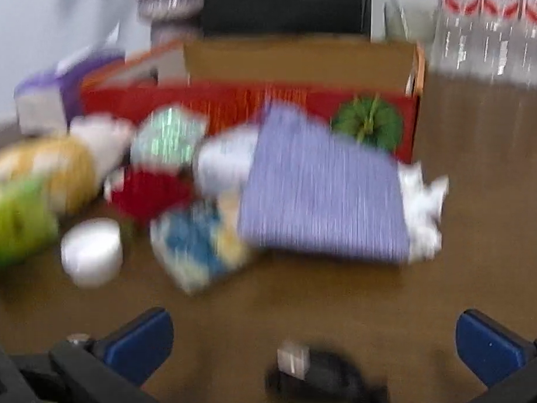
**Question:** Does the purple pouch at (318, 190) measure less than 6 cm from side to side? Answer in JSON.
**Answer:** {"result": false}

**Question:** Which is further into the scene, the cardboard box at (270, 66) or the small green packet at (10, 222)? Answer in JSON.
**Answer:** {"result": "cardboard box"}

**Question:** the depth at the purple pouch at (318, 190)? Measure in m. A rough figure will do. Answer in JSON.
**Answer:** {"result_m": 0.26}

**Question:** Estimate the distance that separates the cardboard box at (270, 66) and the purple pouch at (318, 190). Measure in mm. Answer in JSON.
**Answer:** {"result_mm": 355}

